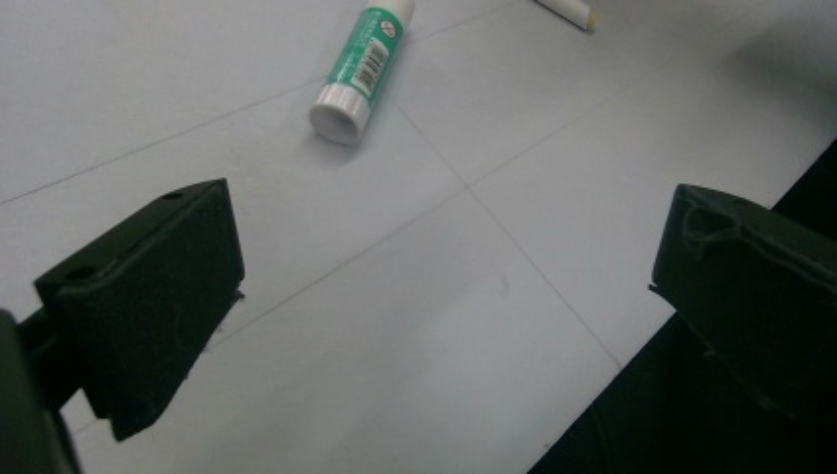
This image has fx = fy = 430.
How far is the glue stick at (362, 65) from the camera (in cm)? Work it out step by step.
True size ≈ 2.3 cm
Opposite edges: (342, 55), (386, 77)
Size in pixels = √((386 − 342)² + (77 − 55)²) = 49 px
Distance from the camera = focal length × true size ÷ size in pixels = 430 × 2.3 ÷ 49 = 20.2 cm
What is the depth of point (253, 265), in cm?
17.4
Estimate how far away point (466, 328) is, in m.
0.181
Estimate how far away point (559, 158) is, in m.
0.231
